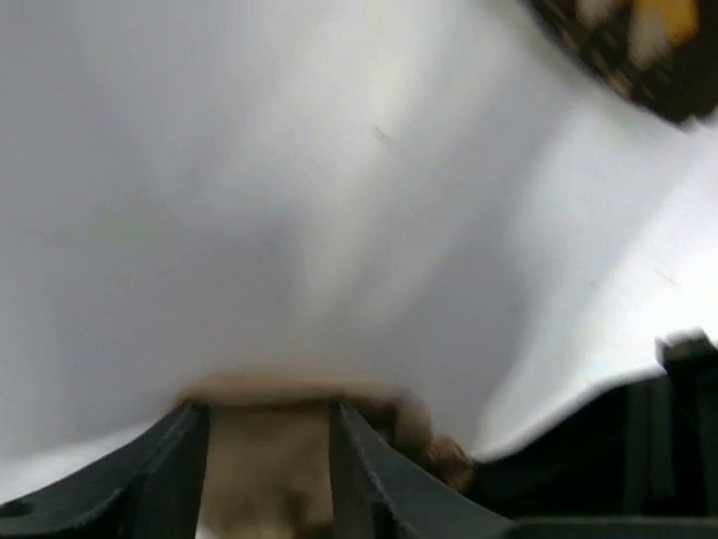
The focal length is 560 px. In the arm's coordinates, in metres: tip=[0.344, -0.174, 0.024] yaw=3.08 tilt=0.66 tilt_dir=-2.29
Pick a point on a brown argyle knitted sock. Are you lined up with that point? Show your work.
Brown argyle knitted sock: at (670, 54)
Where the gripper would land if it went straight down: (249, 389)
Offset right in the picture ~ 0.138 m
Offset up in the picture ~ 0.094 m
Picture right, in the arm's axes = (cos(yaw), sin(yaw)) = (cos(3.08), sin(3.08)) = (-0.998, 0.062)
Picture up, in the arm's axes = (-sin(yaw), cos(yaw)) = (-0.062, -0.998)
Move = offset right * picture right + offset up * picture up = 0.138 * (-0.998, 0.062) + 0.094 * (-0.062, -0.998) = (-0.144, -0.085) m
Goal = tip + move = (0.344, -0.174) + (-0.144, -0.085) = (0.200, -0.259) m
Distance to move = sqrt((-0.144)**2 + (-0.085)**2) = 0.167 m
Lined up (within 0.02 m)? 0.167 >= 0.02, so no
